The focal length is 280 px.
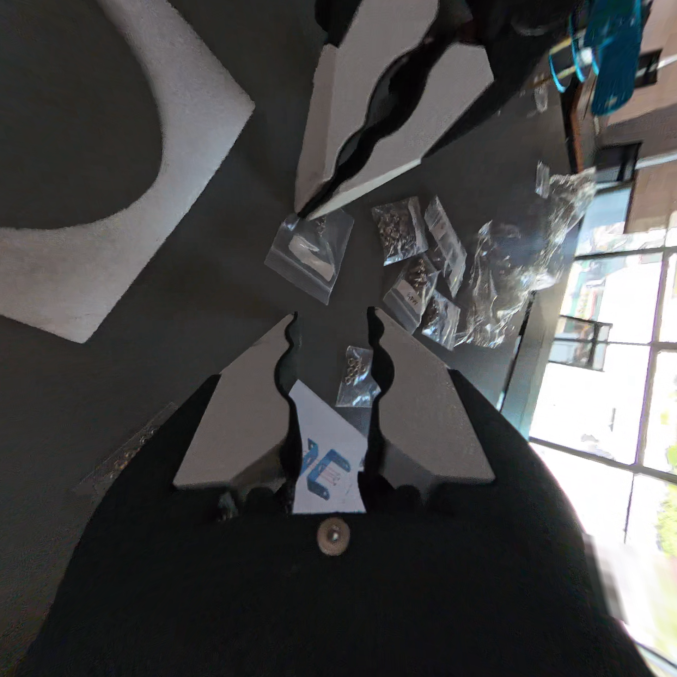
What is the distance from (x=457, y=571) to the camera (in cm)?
4.6

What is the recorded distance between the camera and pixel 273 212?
145mm

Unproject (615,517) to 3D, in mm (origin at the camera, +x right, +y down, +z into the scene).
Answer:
(2306, 1490, 2364)

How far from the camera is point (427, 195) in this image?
0.234m

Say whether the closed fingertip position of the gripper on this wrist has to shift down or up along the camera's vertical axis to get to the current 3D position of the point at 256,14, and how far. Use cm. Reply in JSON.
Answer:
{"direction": "up", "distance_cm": 13.8}

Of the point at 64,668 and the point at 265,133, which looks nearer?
the point at 64,668

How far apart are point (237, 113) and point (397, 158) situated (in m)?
0.073

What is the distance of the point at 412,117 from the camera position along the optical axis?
126 mm

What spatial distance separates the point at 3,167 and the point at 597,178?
351.7 centimetres

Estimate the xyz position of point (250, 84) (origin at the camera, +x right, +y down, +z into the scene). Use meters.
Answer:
(-0.041, -0.119, 0.133)

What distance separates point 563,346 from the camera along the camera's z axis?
2215 mm

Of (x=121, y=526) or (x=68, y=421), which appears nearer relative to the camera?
(x=121, y=526)

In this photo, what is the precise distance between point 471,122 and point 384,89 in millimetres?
82

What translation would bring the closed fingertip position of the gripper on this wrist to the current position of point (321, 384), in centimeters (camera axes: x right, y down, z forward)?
(-0.9, 4.2, 2.1)

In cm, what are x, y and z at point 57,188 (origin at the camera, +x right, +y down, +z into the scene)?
(-9.3, -4.9, 9.4)

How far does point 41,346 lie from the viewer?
9.3cm

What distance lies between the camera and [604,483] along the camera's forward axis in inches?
98.63

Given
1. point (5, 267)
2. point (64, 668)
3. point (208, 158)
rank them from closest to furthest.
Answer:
point (64, 668), point (5, 267), point (208, 158)

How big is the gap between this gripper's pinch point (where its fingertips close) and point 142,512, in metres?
0.114

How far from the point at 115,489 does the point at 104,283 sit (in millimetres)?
68

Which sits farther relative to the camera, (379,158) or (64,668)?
(379,158)

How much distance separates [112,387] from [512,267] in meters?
0.370

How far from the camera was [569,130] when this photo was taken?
1.993 m

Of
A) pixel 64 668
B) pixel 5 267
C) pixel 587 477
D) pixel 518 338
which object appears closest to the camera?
pixel 64 668

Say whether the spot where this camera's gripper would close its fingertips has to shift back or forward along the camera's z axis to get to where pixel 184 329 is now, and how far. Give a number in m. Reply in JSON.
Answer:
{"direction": "back", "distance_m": 0.031}

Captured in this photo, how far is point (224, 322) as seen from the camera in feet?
0.436
